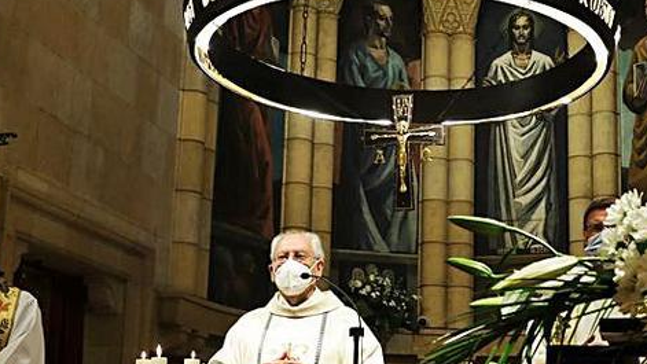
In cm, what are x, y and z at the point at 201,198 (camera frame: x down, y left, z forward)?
(17, 122, 1275)

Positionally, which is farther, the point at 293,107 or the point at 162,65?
the point at 162,65

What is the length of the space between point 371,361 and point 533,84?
563 cm

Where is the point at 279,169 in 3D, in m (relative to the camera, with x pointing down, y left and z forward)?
(-0.14, 0.50, 14.49)

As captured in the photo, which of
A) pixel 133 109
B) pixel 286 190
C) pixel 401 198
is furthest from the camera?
pixel 286 190

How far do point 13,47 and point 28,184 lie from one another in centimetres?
105

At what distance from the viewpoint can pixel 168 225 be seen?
1241cm

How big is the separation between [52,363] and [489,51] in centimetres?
697

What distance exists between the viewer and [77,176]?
10557mm

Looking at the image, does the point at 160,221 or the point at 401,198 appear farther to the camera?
the point at 160,221

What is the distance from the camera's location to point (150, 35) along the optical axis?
40.0 ft

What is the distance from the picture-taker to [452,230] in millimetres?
14679

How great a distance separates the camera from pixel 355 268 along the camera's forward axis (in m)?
14.6

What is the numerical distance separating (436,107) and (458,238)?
418 centimetres

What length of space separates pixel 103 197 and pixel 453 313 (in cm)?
491

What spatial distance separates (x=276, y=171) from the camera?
14465mm

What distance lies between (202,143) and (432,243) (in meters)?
3.25

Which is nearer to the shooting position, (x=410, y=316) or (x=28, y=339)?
(x=28, y=339)

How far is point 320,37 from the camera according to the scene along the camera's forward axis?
49.1ft

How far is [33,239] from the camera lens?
976 cm

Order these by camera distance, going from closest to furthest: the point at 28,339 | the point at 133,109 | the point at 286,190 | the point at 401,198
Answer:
the point at 28,339 < the point at 401,198 < the point at 133,109 < the point at 286,190

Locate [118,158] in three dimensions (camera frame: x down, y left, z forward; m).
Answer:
(-0.21, 1.82, 11.42)

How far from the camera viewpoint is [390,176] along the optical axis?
14.9 metres
